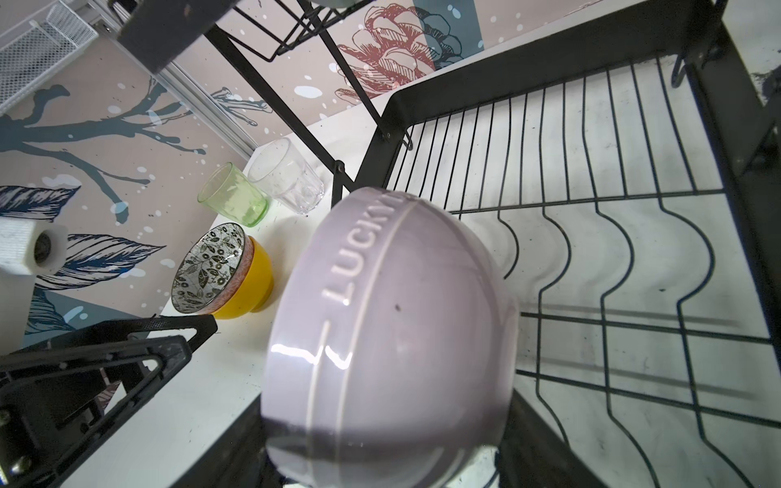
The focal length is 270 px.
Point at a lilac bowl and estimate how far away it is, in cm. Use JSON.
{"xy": [391, 363], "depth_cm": 6.9}
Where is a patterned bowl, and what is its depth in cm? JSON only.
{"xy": [242, 278], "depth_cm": 33.3}
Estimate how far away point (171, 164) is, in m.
0.630
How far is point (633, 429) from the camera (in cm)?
15.7
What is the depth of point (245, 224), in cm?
51.3
